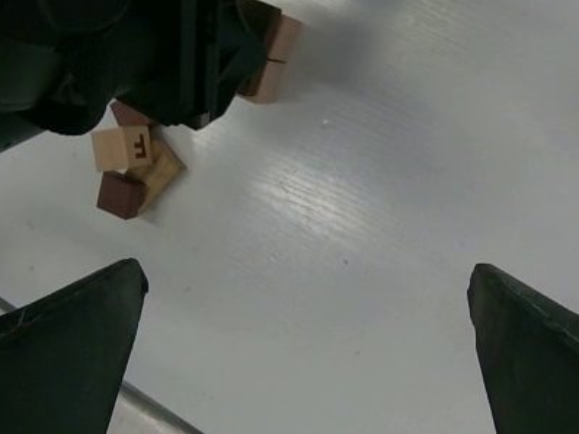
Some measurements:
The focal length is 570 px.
Question: For the tan block @ 165,169 to reach the location of the brown cube @ 124,194, what distances along the camera's left/right, up/down and forward/back are needed? (in m) Roughly is fine. Positive means right and down and forward.
Answer: [-0.03, 0.02, 0.00]

Question: Does the tan cube @ 120,147 span less than 0.086 m in width?
Answer: yes

Question: Is the brown cube @ 124,194 narrow enough for the jaws at an opening of 0.06 m?
Answer: yes

Question: Identify the direction, left or right, in which the tan cube @ 120,147 must move to be horizontally centred in the picture.
Answer: right

